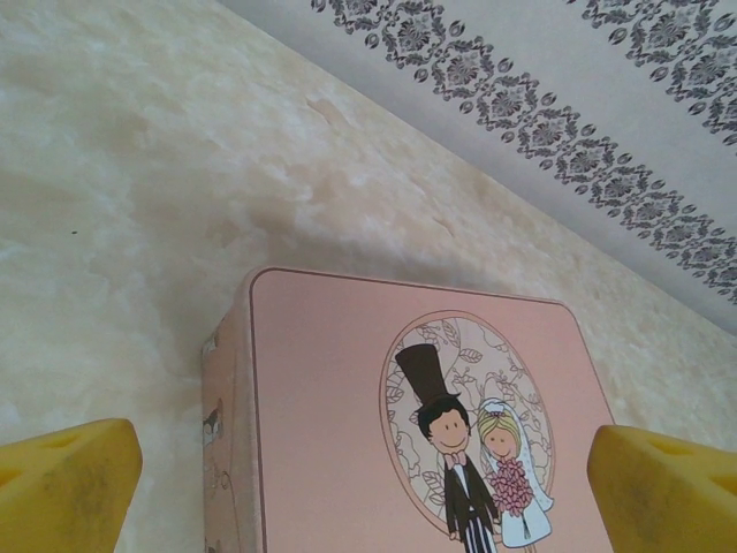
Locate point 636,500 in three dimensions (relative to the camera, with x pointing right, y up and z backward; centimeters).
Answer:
(4.9, -3.9, -8.0)

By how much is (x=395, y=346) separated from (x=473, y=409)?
0.179 feet

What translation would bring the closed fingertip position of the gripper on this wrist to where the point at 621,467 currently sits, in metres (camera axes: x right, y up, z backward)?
(0.048, -0.001, 0.009)

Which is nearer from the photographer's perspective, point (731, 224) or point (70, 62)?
point (70, 62)

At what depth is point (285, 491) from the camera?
0.170 meters

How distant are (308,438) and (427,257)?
249 mm

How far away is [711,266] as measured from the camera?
60.3 cm

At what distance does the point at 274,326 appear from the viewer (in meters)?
0.199

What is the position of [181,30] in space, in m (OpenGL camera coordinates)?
(-0.149, 0.207, -0.373)

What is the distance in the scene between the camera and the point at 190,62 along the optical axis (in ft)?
1.187

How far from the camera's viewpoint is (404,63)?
1.484 ft

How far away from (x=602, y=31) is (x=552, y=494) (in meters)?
0.394

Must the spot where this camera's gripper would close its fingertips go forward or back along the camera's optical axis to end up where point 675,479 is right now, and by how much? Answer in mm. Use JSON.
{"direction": "back", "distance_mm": 23}

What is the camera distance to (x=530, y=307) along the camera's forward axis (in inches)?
11.90

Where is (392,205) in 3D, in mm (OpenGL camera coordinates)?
(28, 67, -410)

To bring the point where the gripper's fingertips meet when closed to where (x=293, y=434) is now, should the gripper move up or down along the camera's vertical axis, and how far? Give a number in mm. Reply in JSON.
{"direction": "down", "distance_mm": 28}

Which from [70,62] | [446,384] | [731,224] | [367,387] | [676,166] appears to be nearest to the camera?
[367,387]

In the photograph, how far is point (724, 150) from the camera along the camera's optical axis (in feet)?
1.559

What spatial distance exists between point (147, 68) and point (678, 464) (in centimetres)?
38.7

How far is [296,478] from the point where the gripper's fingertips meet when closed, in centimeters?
9.5

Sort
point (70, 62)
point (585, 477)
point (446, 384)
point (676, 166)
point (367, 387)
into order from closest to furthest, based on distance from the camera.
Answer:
point (367, 387) < point (446, 384) < point (585, 477) < point (70, 62) < point (676, 166)

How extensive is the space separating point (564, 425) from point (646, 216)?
1.332ft

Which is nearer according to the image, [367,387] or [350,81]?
[367,387]

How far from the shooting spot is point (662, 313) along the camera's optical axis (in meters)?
0.597

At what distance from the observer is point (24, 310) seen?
0.744 feet

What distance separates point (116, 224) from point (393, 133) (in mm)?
287
